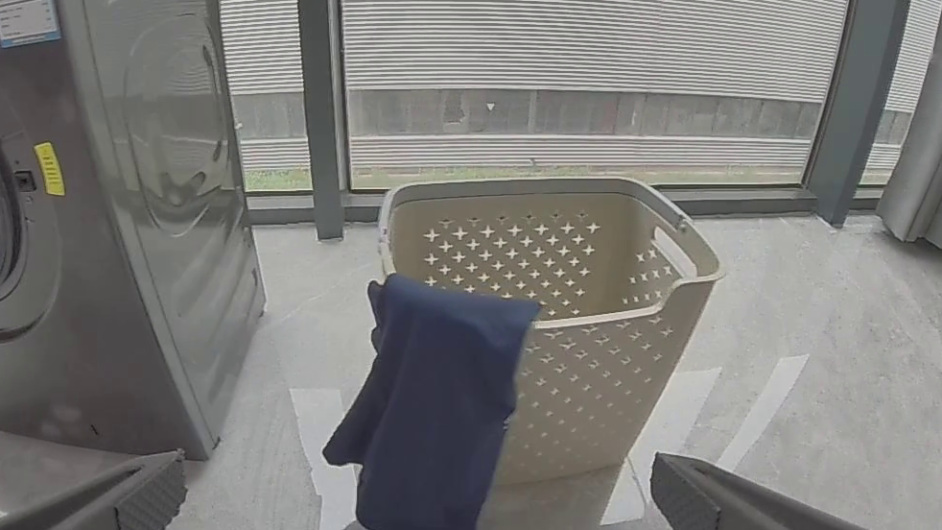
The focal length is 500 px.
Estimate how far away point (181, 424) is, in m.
0.604
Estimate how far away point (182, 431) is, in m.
0.612
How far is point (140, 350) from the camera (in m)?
0.533
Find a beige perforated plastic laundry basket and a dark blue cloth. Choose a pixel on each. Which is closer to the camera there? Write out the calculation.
Beige perforated plastic laundry basket: pixel (611, 257), depth ≈ 72.1 cm
Dark blue cloth: pixel (426, 421), depth ≈ 46.8 cm
Depths: 46.8 < 72.1
Closer to the camera: dark blue cloth
